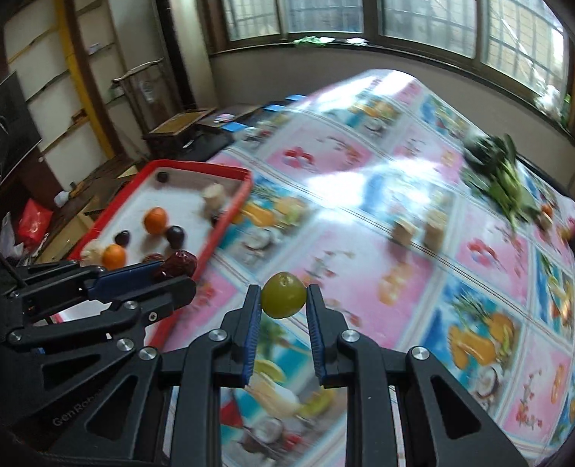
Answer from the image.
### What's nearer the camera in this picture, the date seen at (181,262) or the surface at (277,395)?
The date seen at (181,262).

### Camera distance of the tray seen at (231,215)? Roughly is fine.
259mm.

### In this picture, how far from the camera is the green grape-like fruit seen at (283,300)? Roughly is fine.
111mm.

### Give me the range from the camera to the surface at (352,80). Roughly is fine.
428mm.

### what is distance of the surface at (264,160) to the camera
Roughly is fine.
346mm.

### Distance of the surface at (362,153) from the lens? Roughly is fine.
341mm.

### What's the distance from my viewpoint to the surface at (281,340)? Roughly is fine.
188mm.

